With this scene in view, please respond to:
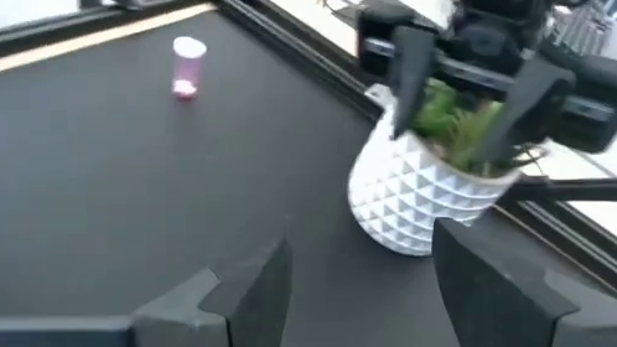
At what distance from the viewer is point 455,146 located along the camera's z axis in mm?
320

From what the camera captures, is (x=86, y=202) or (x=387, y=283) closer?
(x=86, y=202)

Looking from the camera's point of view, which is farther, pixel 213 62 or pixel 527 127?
pixel 213 62

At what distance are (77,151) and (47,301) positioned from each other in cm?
13.7

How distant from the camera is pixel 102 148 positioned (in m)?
0.37

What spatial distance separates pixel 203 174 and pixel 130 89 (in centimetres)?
13.2

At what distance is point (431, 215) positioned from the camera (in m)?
0.35

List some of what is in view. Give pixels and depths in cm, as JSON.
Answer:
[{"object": "plant pot", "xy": [421, 195], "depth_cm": 33.8}, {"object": "upright pink bottle", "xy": [187, 65], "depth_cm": 42.2}]

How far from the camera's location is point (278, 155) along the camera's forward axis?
0.43 meters

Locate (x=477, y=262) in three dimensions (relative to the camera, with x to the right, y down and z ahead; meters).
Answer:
(0.034, 0.018, 0.078)

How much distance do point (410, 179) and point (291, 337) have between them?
159 millimetres

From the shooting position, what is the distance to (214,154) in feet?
1.34

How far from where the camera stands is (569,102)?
241 millimetres

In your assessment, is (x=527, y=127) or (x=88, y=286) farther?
(x=88, y=286)

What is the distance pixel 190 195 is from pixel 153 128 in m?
0.09

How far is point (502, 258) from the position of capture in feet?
0.25

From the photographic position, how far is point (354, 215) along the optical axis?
0.41 meters

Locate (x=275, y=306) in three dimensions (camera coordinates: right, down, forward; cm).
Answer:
(-0.7, 2.8, 8.6)
